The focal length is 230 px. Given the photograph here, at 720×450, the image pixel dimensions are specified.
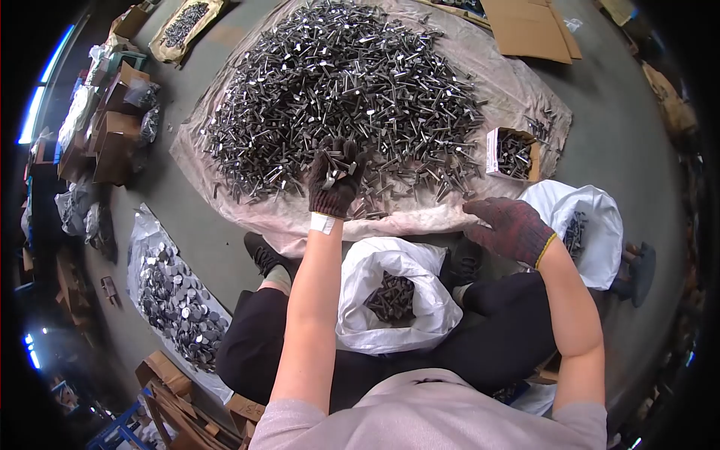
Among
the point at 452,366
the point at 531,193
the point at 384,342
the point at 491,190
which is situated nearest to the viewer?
the point at 452,366

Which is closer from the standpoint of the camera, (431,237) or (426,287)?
(426,287)

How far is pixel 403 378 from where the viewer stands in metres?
0.352

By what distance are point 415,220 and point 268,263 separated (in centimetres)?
42.1

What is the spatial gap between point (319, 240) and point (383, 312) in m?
0.325

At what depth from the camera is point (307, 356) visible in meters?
0.247

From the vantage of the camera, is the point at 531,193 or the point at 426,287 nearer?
the point at 426,287

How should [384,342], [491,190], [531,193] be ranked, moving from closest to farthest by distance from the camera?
[384,342] < [531,193] < [491,190]

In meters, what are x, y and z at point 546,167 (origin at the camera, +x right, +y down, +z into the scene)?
(0.611, -0.204, 0.567)

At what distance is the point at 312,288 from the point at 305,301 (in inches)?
0.88

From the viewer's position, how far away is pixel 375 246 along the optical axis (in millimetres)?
544

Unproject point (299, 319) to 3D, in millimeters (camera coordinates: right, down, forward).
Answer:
(-91, 131, 303)

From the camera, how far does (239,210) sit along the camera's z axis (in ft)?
2.220

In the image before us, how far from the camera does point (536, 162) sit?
51.0 centimetres

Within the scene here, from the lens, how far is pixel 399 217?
23.96 inches

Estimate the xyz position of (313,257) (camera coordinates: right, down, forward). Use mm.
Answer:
(-81, 46, 358)

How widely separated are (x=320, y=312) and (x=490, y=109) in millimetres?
720

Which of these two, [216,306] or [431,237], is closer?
[431,237]

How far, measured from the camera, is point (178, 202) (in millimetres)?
716

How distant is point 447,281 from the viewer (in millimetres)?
590

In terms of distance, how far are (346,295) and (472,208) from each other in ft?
0.943

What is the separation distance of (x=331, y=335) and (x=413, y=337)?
217mm

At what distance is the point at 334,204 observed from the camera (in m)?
0.388
